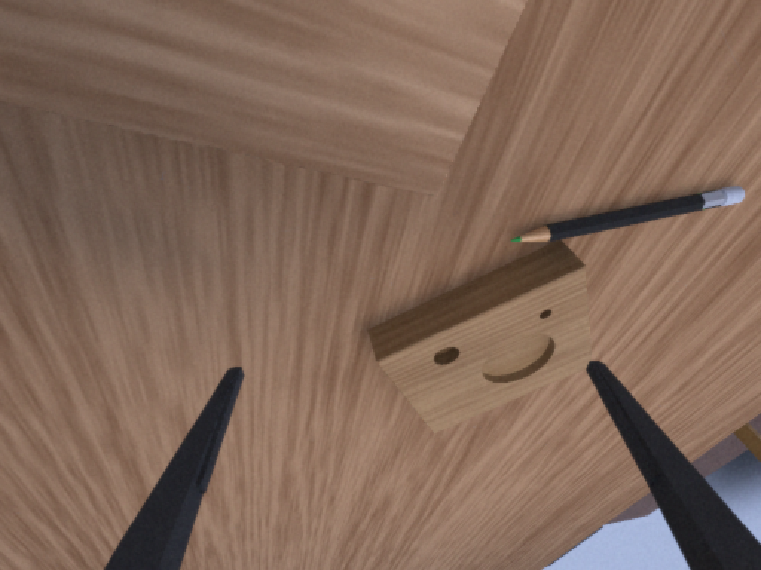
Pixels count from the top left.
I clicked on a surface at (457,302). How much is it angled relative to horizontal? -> approx. 90°
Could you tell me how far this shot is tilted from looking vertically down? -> approx. 44°
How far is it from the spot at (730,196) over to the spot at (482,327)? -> approx. 12 centimetres
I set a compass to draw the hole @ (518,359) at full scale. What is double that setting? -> approx. 4 centimetres
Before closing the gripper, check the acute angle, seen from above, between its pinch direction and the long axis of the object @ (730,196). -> approx. 4°
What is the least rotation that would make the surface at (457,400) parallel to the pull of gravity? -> approx. 90°
